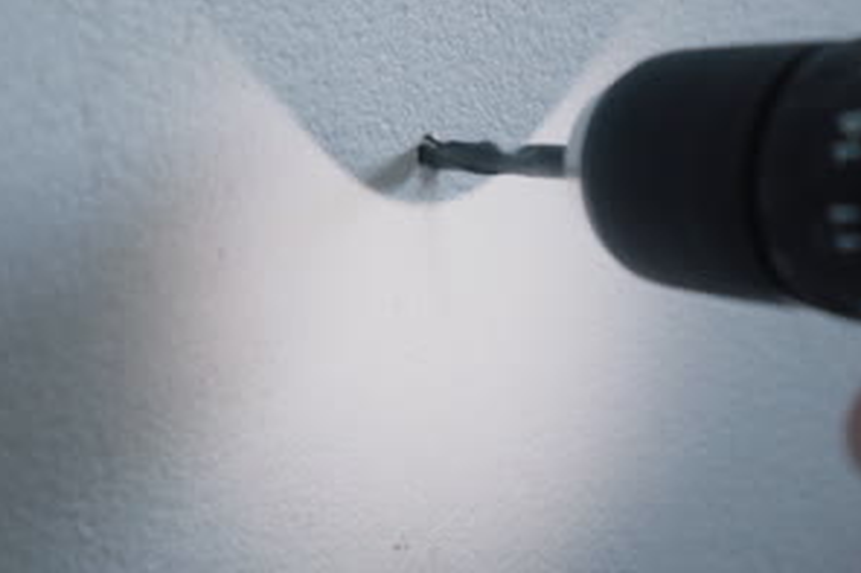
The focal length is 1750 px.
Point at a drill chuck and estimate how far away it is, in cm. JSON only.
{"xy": [781, 173], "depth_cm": 31.7}
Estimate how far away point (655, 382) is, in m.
0.463
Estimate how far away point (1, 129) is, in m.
0.345
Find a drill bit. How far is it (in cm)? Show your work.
Position in the image: (493, 158)
Opposite edges: (417, 152), (562, 164)
Apparent size = sqrt((562 - 417)**2 + (164 - 152)**2) = 145 px
Real size ~ 3.3 cm
Distance from the camera = focal length * real size / apparent size = 1750 * 3.3 / 145 = 39.8 cm
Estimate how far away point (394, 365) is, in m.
0.409
